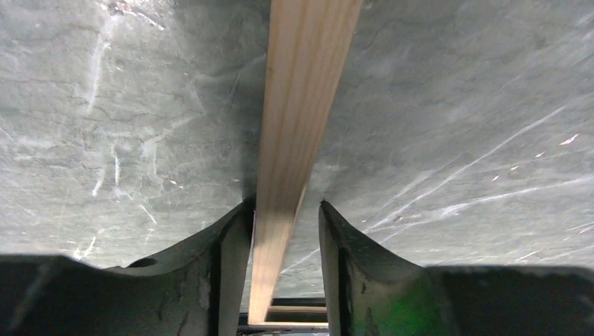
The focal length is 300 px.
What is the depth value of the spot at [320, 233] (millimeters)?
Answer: 148 millimeters
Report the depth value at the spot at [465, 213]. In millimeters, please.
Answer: 168 millimeters
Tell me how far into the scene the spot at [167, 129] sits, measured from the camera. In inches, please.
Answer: 4.1 inches
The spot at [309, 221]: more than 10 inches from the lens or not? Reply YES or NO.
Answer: NO
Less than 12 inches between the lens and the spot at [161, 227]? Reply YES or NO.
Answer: YES
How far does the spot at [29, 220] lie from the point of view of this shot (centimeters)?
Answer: 15.2 centimeters
